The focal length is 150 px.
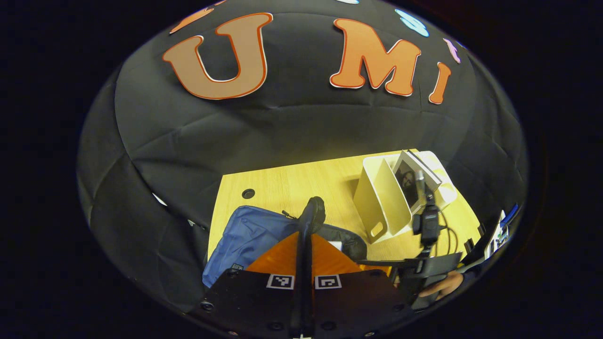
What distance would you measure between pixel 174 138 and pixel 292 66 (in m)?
0.466

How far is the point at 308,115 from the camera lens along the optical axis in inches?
18.34

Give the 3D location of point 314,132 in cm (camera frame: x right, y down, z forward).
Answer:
(5.1, -16.7, 53.6)

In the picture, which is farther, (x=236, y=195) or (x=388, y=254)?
(x=236, y=195)

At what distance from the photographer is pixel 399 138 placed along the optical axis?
0.629 m

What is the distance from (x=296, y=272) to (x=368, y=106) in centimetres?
56.6

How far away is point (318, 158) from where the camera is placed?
0.676 m

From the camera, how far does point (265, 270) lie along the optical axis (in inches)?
2.97

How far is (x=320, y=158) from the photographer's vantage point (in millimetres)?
679

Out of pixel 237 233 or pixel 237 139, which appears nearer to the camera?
pixel 237 233

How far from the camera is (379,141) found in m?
0.635

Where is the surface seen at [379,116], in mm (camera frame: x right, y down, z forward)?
(314, -253, 498)

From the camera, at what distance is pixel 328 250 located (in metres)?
0.104

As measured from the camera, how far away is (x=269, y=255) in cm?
9.5

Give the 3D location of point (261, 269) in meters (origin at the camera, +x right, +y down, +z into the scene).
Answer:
(-0.025, 0.071, 0.076)

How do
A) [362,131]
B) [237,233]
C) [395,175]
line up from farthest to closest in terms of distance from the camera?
[362,131] > [395,175] > [237,233]

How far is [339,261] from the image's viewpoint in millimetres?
86

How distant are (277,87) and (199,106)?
25.7 centimetres

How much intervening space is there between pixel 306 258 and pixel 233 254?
29.6 cm

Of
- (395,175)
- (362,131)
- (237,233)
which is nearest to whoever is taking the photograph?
(237,233)

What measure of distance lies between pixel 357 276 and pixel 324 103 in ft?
1.598

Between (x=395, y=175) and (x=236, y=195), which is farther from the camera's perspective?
(x=236, y=195)

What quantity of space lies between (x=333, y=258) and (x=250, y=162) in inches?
23.34
